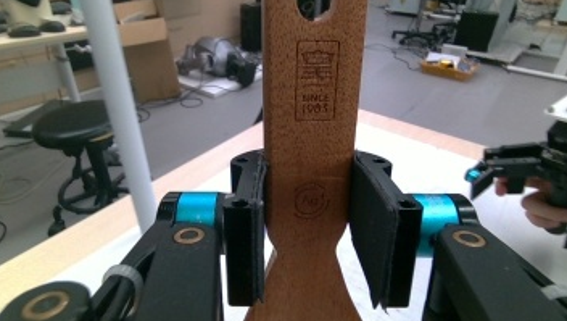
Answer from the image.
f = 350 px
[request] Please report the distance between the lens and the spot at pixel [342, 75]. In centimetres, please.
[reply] 8.7 cm
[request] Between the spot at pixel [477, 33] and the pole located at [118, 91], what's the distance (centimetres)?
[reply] 361.7 cm
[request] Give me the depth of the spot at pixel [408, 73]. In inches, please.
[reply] 114.7 in
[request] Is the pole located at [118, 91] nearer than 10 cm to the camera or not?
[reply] No
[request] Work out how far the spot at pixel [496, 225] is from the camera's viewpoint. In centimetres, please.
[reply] 48.0 cm
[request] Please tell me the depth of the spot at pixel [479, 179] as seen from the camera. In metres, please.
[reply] 0.389 m
